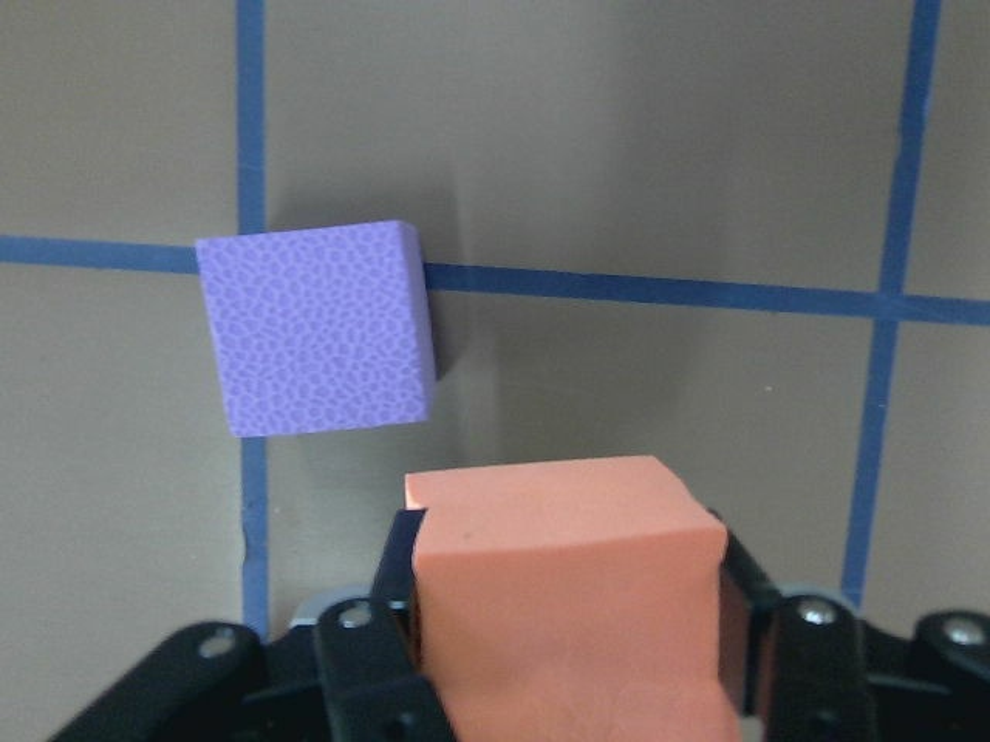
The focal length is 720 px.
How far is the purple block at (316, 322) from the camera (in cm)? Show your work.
Real size ≈ 5.9 cm
Edges: (308, 230), (327, 430)
Size in pixels = √((327 − 308)² + (430 − 230)²) = 201 px
Depth = focal length × real size / size in pixels = 720 × 5.9 / 201 = 21.1 cm
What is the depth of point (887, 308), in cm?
27.6
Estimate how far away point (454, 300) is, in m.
0.274
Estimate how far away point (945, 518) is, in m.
0.292
